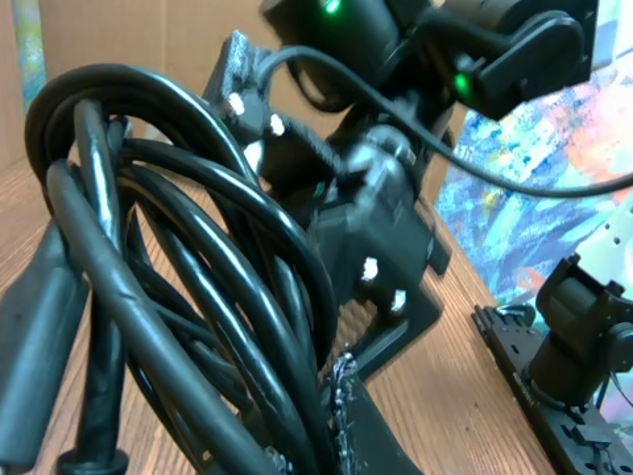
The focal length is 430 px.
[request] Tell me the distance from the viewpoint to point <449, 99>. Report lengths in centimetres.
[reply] Approx. 24.5 centimetres
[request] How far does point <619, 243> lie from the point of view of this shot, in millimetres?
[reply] Approx. 364 millimetres
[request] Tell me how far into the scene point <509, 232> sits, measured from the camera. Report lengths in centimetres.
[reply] Approx. 101.0 centimetres
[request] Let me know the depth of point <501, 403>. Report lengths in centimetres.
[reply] Approx. 46.2 centimetres
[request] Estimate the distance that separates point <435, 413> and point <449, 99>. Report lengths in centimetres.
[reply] Approx. 32.2 centimetres
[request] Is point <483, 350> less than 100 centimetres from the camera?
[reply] Yes
